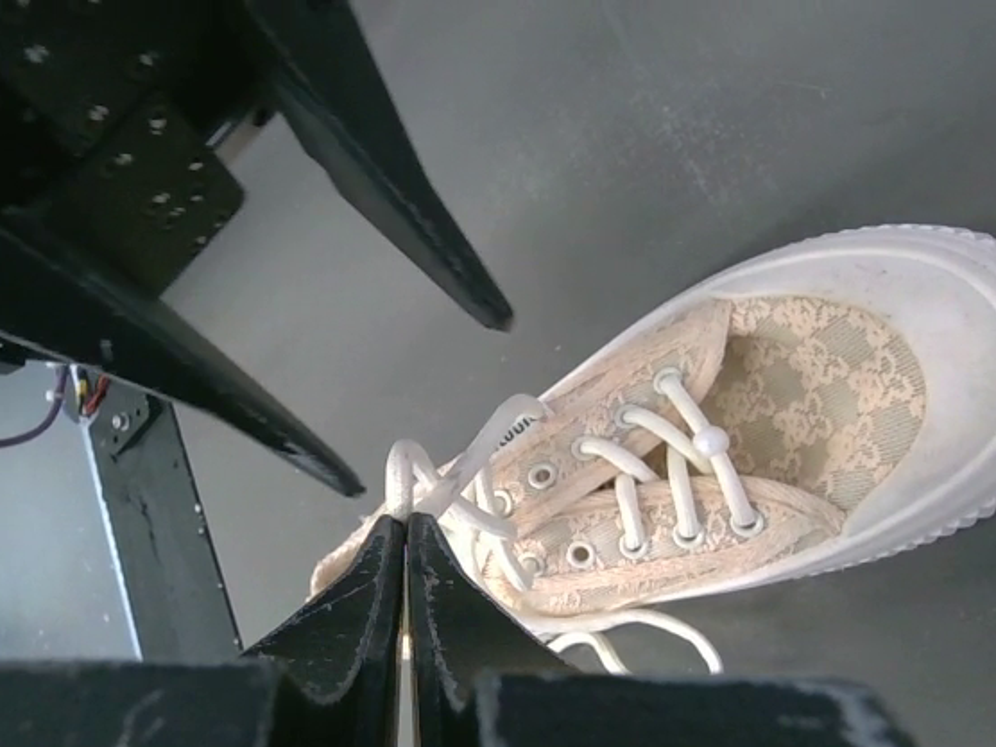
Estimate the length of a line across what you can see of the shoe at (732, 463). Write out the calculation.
Real size ≈ 8.8 cm
Edge pixels: (654, 314), (793, 577)
Apparent size = √((793 - 654)² + (577 - 314)²) = 297 px
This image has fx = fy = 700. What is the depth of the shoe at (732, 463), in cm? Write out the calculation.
Distance = focal length · real size / apparent size = 700 · 8.8 / 297 = 20.7 cm
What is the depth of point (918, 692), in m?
0.213
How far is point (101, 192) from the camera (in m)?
0.154
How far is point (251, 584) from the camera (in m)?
0.440
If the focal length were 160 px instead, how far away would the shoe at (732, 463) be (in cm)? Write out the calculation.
Distance = focal length · real size / apparent size = 160 · 8.8 / 297 = 4.7 cm
